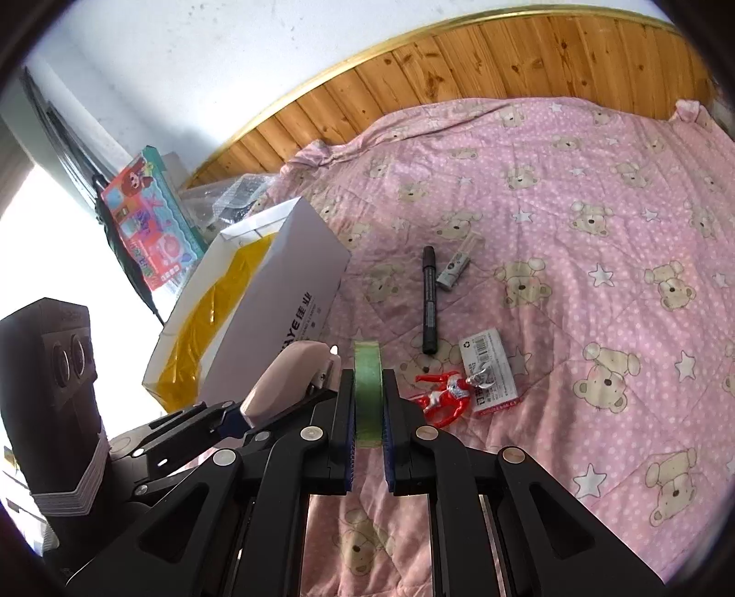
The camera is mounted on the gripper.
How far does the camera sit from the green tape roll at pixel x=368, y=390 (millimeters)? That's 101 mm.
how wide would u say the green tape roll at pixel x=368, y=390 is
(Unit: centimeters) My estimate is 1.1 cm.
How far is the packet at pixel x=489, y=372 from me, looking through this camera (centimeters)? Around 21.2 cm.
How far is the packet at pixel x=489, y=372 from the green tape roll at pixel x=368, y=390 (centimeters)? 15.2 cm or so.
